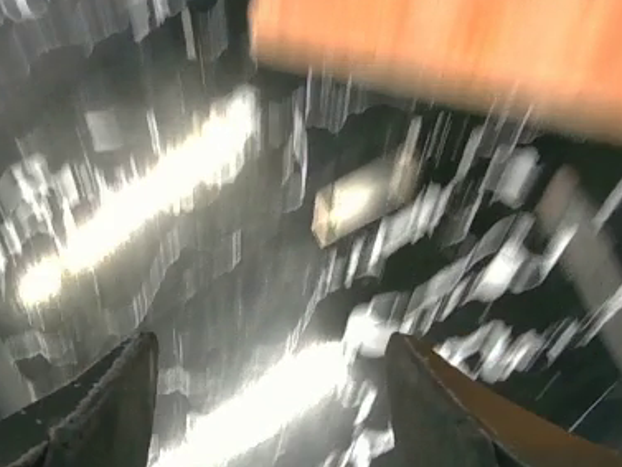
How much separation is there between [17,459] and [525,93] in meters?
0.30

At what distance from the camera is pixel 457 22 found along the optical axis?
32.0cm

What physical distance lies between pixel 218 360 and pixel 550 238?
181 millimetres

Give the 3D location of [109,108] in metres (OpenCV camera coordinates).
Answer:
(-0.112, -0.069, 0.356)

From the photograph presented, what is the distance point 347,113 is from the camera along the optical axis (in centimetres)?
33.8

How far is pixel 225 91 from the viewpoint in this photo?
1.139 feet

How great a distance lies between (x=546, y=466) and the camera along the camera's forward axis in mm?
74

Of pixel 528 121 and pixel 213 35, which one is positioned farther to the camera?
pixel 213 35

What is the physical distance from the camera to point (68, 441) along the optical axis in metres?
0.08

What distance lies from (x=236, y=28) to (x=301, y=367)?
0.18 meters

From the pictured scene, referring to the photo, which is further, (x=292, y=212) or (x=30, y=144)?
(x=30, y=144)

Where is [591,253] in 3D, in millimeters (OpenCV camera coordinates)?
(136, 10, 319)

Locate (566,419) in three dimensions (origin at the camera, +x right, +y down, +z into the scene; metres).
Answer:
(0.125, 0.092, 0.318)

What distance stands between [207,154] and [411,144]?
108 mm

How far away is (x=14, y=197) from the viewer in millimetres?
363

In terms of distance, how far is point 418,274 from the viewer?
0.33 meters

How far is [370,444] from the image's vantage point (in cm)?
33.1

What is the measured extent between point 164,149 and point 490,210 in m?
0.17

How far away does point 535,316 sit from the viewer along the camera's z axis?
0.32 meters

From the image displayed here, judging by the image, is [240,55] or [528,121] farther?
[240,55]

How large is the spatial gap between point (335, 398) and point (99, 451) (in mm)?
247
